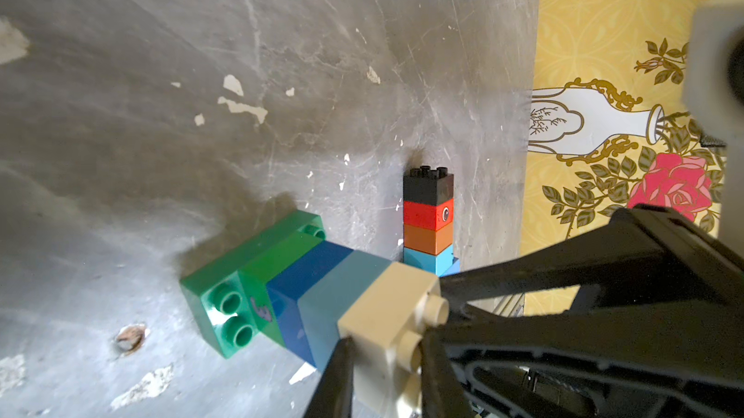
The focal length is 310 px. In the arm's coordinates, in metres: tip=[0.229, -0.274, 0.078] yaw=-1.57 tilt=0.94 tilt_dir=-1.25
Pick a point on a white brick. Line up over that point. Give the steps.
White brick: pixel (381, 307)
Going straight down, the gripper lands at: (380, 353)
Error right in the image ~ 0.006 m
Error up in the image ~ 0.010 m
Image right, in the arm's axes = (cos(yaw), sin(yaw)) = (cos(-1.57), sin(-1.57)) = (0.001, -1.000)
Image up, in the arm's axes = (-sin(yaw), cos(yaw)) = (1.000, 0.001)
Move = error right * image right + error up * image up = 0.006 * (0.001, -1.000) + 0.010 * (1.000, 0.001) = (0.010, -0.006) m
New position = tip + move = (0.229, -0.274) + (0.010, -0.006) = (0.239, -0.280) m
Length of the move = sqrt(0.010**2 + (-0.006)**2) = 0.012 m
Lined up already (within 0.02 m)? 0.012 < 0.02, so yes
